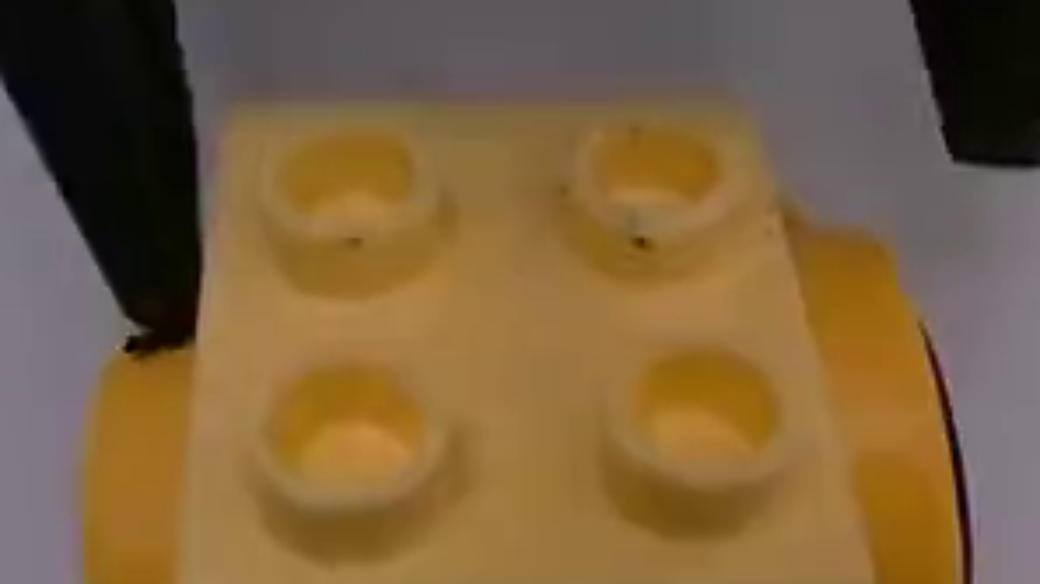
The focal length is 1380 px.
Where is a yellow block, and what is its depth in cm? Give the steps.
Position in the image: (520, 508)
Endpoints: (186, 455), (838, 438)
Span in pixels = sqrt((838 - 186)**2 + (455 - 438)**2) = 652 px
Real span ~ 3.1 cm
Distance from the camera = focal length * real span / span in pixels = 1380 * 3.1 / 652 = 6.6 cm
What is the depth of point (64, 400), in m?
0.128
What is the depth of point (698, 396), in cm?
6.7
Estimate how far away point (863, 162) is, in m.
0.138
